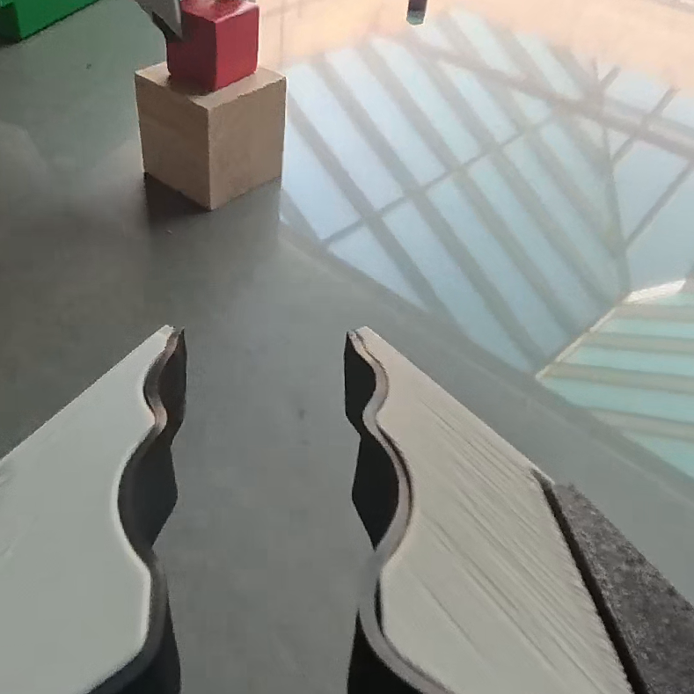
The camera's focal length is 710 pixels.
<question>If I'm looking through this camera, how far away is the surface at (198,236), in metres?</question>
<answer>approx. 0.328 metres</answer>
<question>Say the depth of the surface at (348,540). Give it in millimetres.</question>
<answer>approx. 218 millimetres</answer>
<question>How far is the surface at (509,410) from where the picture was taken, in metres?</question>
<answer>approx. 0.269 metres</answer>
